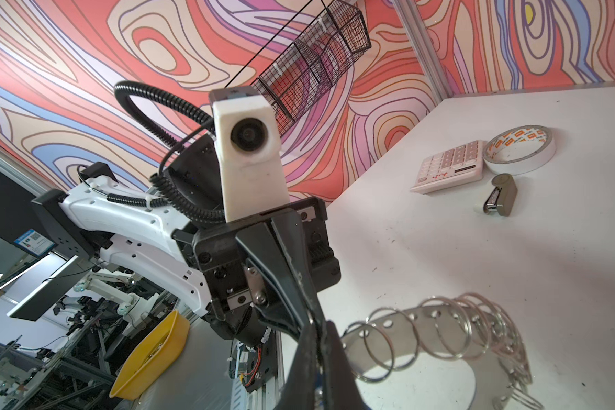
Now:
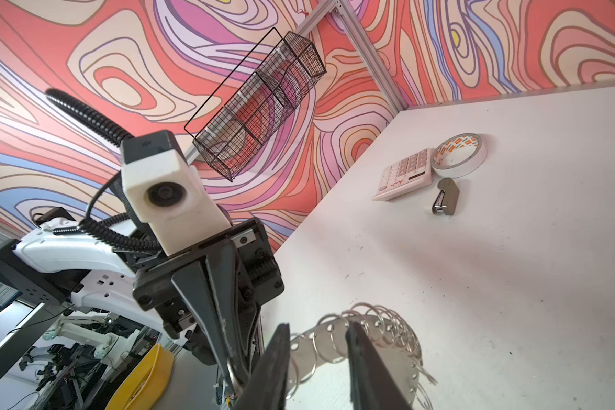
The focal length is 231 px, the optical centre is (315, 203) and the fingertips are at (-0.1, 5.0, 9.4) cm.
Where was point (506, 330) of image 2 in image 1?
[578, 356]
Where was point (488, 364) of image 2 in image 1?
[551, 392]
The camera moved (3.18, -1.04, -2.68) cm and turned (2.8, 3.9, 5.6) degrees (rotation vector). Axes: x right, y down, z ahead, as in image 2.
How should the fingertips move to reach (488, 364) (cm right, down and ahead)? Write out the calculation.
Same point in image 1: (551, 392)
Lens distortion: small
Without the rotation = (551, 392) rotated by (-2.8, -3.9, -5.6) degrees = (546, 375)
Disparity in x = 546 − 488 = 58 px
Pixels from centre = 546 − 315 = 231 px
Depth = (focal length × move right − pixels from centre × move ahead) / disparity = (231 × 3.18 − 231 × (-2.68)) / 58 = (734.58 − (-619.08)) / 58 = 1353.66 / 58 = 23.3 cm
Right of the camera ≈ 17.5 cm
Down from the camera ≈ 15.3 cm
From the fingertips = (right, down, depth) − fingertips = (17.5, 15.3, 23.3) − (-0.1, 5.0, 9.4) = (17.6, 10.3, 13.9) cm
Between the fingers? no
